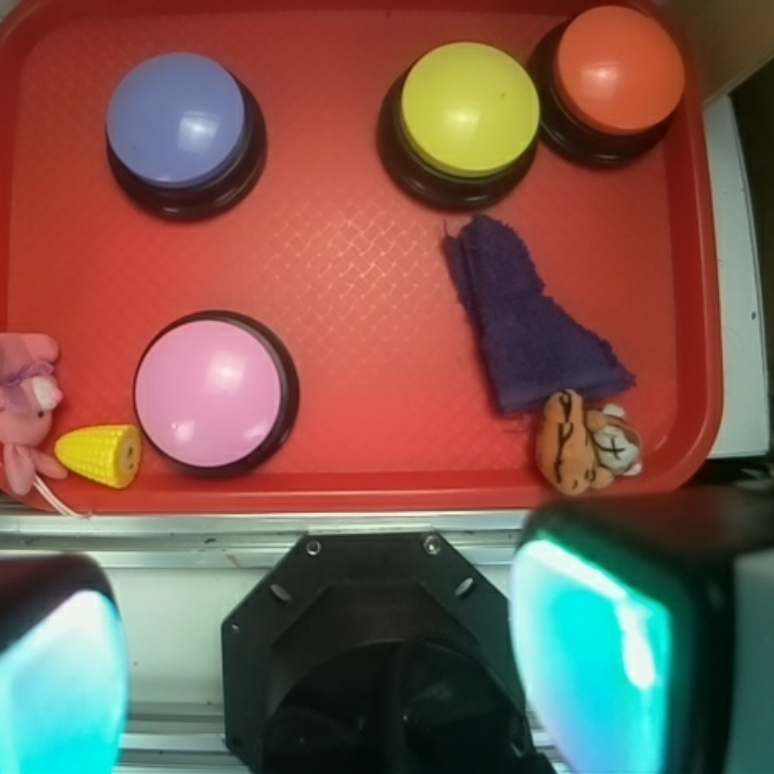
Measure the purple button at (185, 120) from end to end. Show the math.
True span ≈ 6.9 cm
Endpoints: (107, 120), (244, 120)
Apparent span = 244 − 107 = 137 px
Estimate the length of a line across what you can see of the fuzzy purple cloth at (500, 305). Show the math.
True span ≈ 10.0 cm
Endpoints: (447, 235), (562, 388)
Apparent span = √((562 − 447)² + (388 − 235)²) = 191 px
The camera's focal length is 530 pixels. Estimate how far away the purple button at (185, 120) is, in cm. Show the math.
Distance from the camera = focal length × true span / apparent span = 530 × 6.9 / 137 = 26.7 cm
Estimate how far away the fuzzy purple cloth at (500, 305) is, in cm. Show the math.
Distance from the camera = focal length × true span / apparent span = 530 × 10.0 / 191 = 27.7 cm
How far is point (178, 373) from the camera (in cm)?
25.3
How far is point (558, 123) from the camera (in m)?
0.277
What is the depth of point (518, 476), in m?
0.280
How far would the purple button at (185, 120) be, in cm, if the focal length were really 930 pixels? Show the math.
Distance from the camera = focal length × true span / apparent span = 930 × 6.9 / 137 = 46.8 cm
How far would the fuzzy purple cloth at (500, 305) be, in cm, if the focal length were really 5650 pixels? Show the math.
Distance from the camera = focal length × true span / apparent span = 5650 × 10.0 / 191 = 295.8 cm
